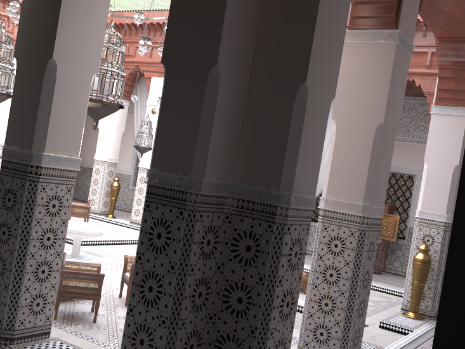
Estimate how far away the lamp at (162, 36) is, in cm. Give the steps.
Edges: (166, 19), (159, 55)
Real span ≈ 33.6 cm
Span in the image = √((166 − 159)² + (55 − 19)²) = 37 px
Focal length ≈ 560 px
Distance = focal length × real span / span in the image = 560 × 33.6 / 37 = 508.5 cm
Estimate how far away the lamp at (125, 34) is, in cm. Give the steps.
Edges: (125, 19), (125, 53)
Real span ≈ 32.5 cm
Span in the image = 53 − 19 = 34 px
Distance = focal length × real span / span in the image = 560 × 32.5 / 34 = 535.3 cm
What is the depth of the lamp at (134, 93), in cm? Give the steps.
Edges: (138, 67), (133, 102)
Real span ≈ 38.7 cm
Span in the image = √((138 − 133)² + (102 − 67)²) = 35 px
Distance = focal length × real span / span in the image = 560 × 38.7 / 35 = 619.2 cm
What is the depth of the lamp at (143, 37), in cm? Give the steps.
Edges: (143, 22), (143, 55)
Real span ≈ 31.3 cm
Span in the image = 55 − 22 = 33 px
Distance = focal length × real span / span in the image = 560 × 31.3 / 33 = 531.2 cm
